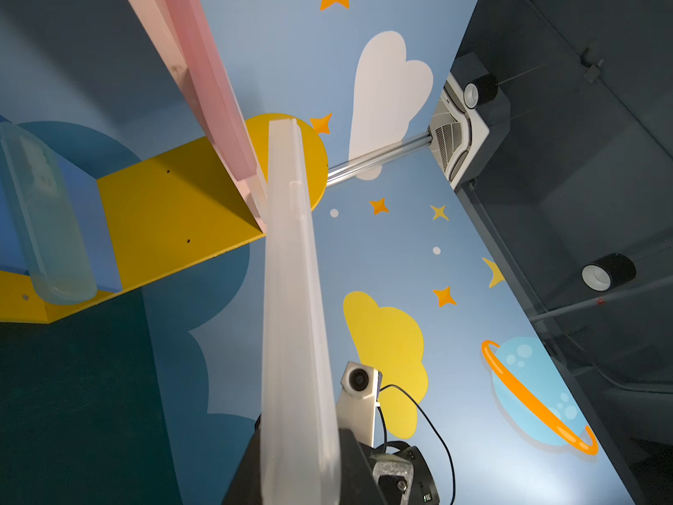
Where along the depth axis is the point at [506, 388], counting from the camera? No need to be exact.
It's about 70 centimetres away.
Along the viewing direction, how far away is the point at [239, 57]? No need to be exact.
49 centimetres.
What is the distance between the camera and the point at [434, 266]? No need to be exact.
About 80 centimetres.
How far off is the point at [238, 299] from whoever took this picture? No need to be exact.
Close to 78 centimetres.
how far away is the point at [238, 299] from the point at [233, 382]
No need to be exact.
It's about 21 centimetres.
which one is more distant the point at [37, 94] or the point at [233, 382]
I think the point at [233, 382].
